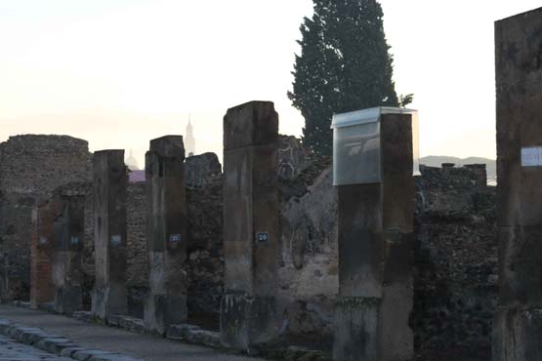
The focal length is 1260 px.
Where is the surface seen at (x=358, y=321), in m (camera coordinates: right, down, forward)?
(0.68, 1.10, 9.87)

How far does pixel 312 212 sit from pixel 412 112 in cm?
455

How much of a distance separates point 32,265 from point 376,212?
11092 mm

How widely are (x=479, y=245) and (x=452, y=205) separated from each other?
6455 millimetres

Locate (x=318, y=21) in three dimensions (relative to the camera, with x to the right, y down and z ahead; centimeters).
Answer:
(206, -685, 5455)

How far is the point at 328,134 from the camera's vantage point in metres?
50.9

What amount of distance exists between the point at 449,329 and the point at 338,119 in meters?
2.58

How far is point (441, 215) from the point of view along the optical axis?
41.0 feet

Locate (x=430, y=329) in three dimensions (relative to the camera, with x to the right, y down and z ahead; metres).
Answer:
(1.48, 1.38, 11.84)

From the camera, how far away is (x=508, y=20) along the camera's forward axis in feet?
26.3

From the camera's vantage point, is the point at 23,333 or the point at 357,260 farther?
the point at 23,333

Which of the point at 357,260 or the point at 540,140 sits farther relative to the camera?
the point at 357,260

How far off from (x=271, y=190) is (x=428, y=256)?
64.8 inches

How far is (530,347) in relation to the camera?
7637 millimetres

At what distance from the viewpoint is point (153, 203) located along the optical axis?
1474 cm

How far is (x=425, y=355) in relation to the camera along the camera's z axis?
10.9m

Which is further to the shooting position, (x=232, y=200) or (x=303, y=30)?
(x=303, y=30)

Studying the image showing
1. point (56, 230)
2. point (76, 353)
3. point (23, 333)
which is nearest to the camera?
point (76, 353)

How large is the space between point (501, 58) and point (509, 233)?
3.66 ft

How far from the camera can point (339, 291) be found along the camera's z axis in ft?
33.3

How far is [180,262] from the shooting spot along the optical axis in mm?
14141

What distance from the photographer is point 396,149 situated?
9.78 m

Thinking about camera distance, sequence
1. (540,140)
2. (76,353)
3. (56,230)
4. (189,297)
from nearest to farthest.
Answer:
(540,140), (76,353), (189,297), (56,230)
